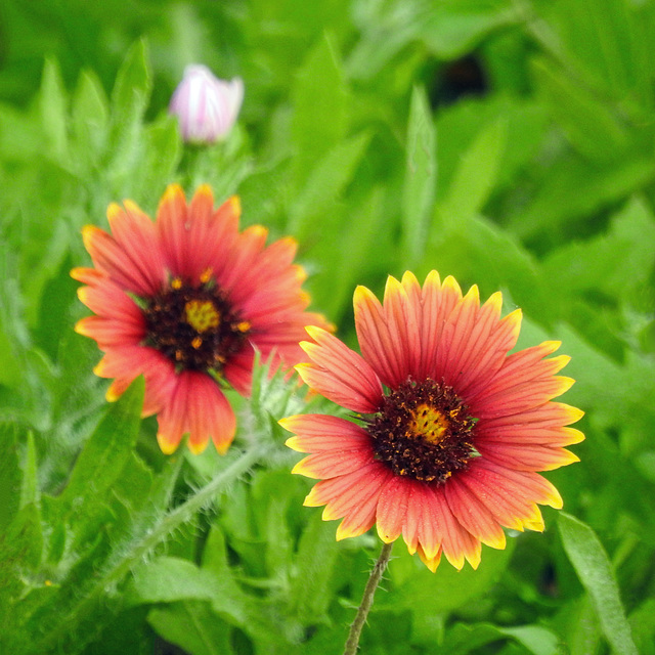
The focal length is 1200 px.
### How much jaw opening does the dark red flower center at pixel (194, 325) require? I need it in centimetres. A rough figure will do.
2 cm

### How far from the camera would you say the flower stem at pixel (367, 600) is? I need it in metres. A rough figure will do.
0.22 m

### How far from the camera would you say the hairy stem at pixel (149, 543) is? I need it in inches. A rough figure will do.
10 in

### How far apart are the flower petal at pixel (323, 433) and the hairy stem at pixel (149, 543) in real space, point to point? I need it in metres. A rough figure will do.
0.04 m

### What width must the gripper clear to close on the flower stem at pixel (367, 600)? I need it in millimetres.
2 mm

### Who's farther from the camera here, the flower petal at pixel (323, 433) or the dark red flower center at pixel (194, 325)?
The dark red flower center

